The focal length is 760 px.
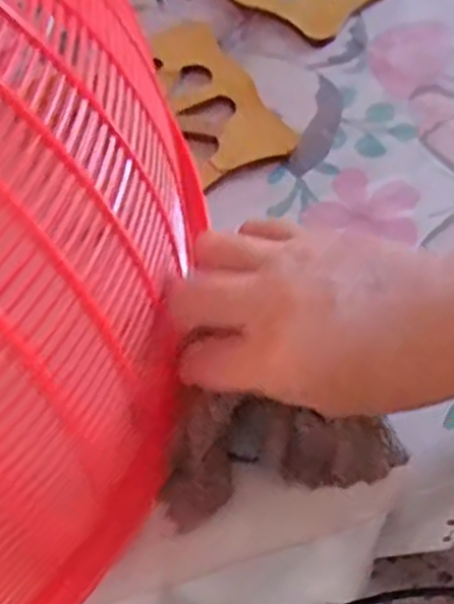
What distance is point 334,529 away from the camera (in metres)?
0.352

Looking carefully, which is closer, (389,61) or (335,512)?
(335,512)

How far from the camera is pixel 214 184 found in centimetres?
45.9

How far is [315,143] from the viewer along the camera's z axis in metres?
0.474

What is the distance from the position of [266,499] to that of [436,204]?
0.201 metres

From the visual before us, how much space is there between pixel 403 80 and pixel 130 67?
18.1 centimetres

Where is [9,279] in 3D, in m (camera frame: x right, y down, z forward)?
(-0.067, -0.006, 0.241)

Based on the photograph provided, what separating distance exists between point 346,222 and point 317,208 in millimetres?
20

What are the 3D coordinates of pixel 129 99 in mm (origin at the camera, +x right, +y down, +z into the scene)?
(-50, -102, 411)

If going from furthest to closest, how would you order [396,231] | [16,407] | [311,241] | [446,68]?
[446,68], [396,231], [311,241], [16,407]

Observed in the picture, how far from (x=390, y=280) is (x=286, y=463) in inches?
3.95

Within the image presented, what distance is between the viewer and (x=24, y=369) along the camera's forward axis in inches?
9.68

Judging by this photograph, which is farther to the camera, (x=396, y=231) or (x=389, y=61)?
(x=389, y=61)

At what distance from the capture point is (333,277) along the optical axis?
0.308m

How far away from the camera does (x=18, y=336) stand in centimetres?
24.3

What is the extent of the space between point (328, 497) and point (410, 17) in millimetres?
343

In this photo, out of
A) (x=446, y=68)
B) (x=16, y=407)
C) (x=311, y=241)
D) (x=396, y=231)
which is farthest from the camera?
(x=446, y=68)

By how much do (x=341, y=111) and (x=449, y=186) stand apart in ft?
0.284

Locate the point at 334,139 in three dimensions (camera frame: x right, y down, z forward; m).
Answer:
(0.065, -0.096, 0.476)

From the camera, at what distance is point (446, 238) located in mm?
427

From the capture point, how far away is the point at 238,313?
31.2 cm

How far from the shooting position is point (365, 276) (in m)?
0.307

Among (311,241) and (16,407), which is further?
(311,241)
